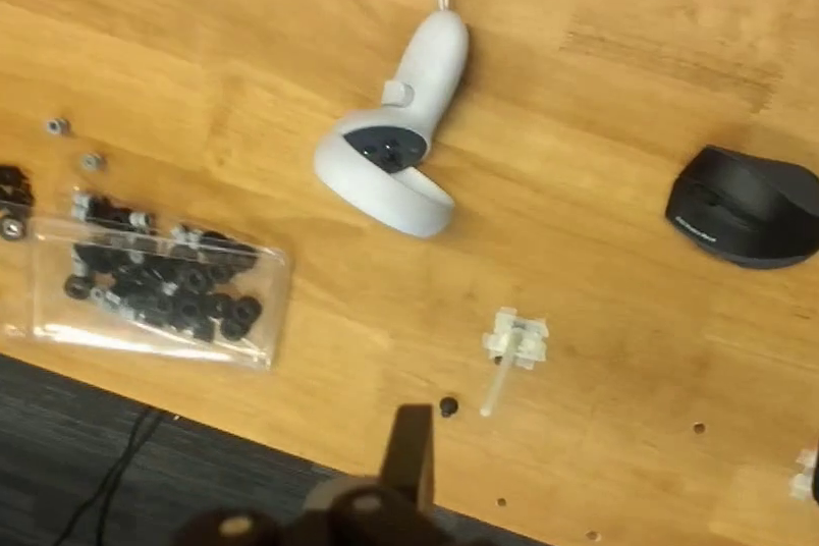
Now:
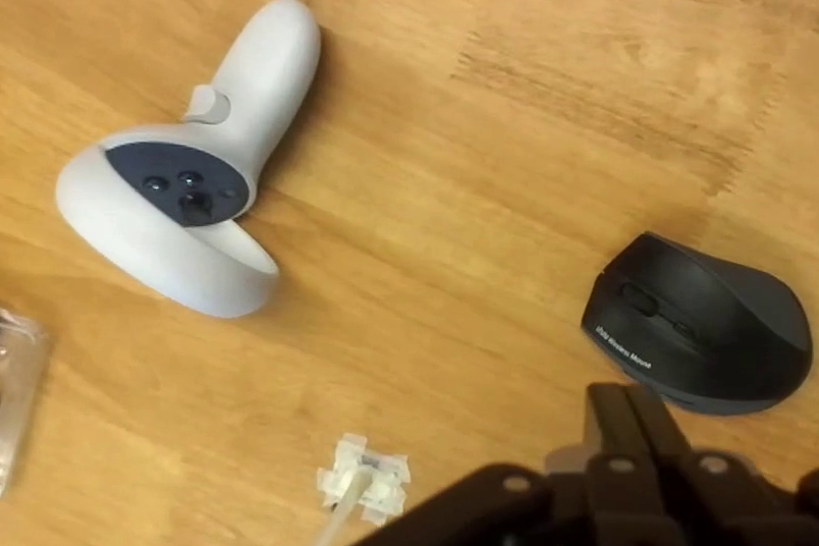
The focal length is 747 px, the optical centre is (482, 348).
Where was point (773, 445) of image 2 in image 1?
[809, 287]
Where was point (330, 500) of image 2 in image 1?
[493, 354]
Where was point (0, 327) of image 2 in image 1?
[259, 256]
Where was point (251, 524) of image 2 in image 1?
[438, 375]
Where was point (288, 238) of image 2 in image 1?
[451, 175]
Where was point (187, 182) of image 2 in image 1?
[387, 147]
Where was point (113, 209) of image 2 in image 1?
[360, 177]
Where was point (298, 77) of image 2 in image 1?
[457, 66]
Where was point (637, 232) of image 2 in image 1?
[701, 146]
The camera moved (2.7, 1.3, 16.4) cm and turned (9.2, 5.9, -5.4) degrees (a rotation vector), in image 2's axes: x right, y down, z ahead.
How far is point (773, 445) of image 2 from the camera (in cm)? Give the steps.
In image 1: (809, 287)
Lens distortion: small
Corrected for the turn = (809, 287) rotated by (-9.2, -5.9, 5.4) degrees = (720, 434)
Disparity in x = 720 - 773 = -53 px
Pixels from centre = 720 - 482 = 238 px
Depth = (focal length × move right - pixels from centre × move ahead) / disparity = (747 × 2.7 - 238 × 16.4) / (-53) = (2016.9 - 3903.2) / (-53) = -1886.3 / (-53) = 35.6 cm
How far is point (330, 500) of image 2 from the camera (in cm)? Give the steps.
In image 1: (493, 354)
Lens distortion: small
Corrected for the turn = (493, 354) rotated by (-9.2, -5.9, 5.4) degrees = (409, 473)
Disparity in x = 409 - 330 = 79 px
Pixels from centre = 409 - 482 = -73 px
Depth = (focal length × move right - pixels from centre × move ahead) / disparity = (747 × 2.7 - (-73) × 16.4) / 79 = (2016.9 - (-1197.2)) / 79 = 3214.1 / 79 = 40.7 cm
